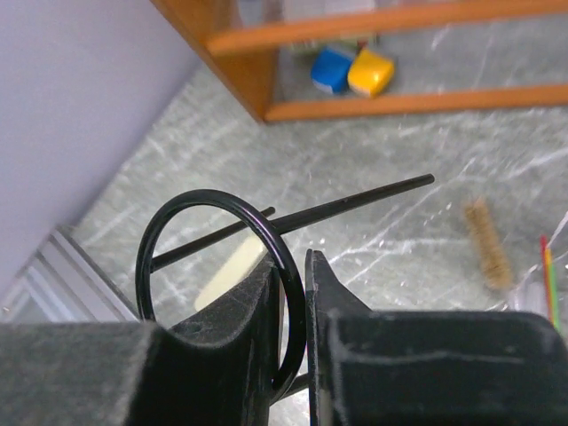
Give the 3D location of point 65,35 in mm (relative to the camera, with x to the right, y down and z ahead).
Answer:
(-243, -198, 444)

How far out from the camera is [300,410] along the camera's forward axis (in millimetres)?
404

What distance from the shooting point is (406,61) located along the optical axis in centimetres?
45.9

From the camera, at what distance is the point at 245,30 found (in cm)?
35.3

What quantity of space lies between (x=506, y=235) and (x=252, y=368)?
1.249ft

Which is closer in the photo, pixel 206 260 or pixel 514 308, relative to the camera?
pixel 514 308

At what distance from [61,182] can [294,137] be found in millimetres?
323

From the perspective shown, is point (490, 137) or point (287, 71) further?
point (287, 71)

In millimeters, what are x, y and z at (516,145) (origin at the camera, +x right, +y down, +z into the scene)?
(250, -73, 394)

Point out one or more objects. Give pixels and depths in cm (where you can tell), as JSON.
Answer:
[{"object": "small brush", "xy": [486, 244], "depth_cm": 36.9}, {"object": "black wire ring stand", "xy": [211, 194]}]

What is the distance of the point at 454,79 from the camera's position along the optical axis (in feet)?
1.422

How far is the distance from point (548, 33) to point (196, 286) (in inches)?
19.93

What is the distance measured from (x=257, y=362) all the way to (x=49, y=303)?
56.8cm

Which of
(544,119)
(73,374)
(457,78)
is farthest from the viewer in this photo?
(457,78)

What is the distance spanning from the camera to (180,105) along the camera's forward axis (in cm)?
56.5

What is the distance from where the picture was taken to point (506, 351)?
0.032 m

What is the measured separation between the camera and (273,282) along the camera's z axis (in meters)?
0.124

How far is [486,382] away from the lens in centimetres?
3.0
